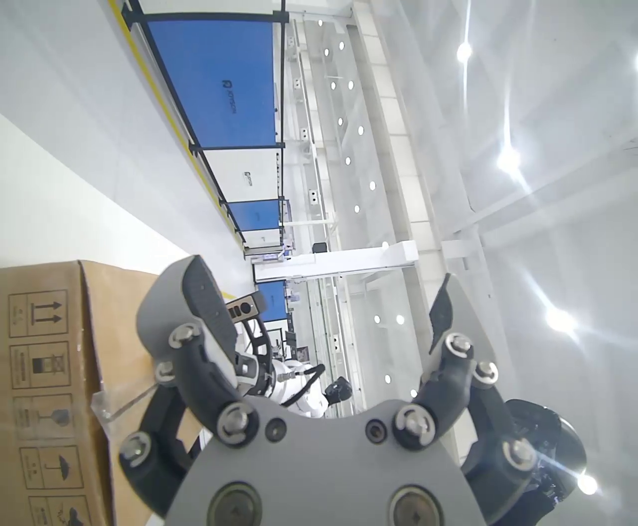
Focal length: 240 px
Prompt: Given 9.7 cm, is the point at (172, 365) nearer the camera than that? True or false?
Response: True

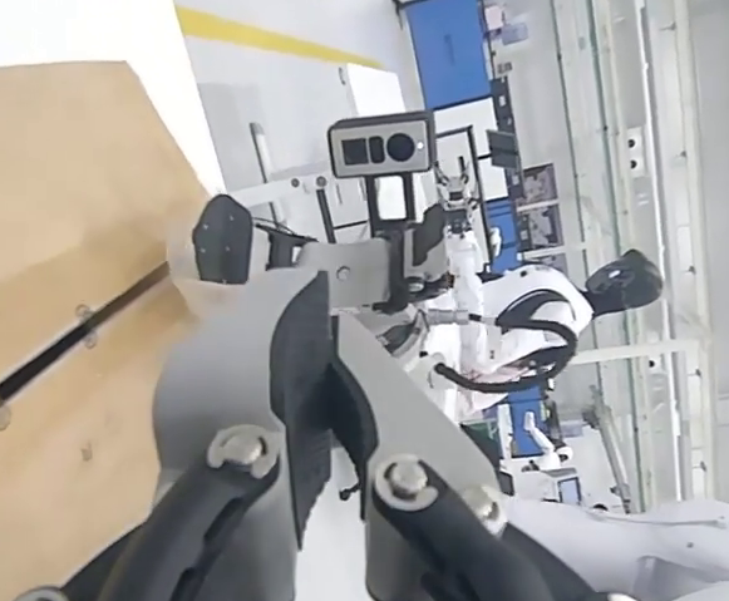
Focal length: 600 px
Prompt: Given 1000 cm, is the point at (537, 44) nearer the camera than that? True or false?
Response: True

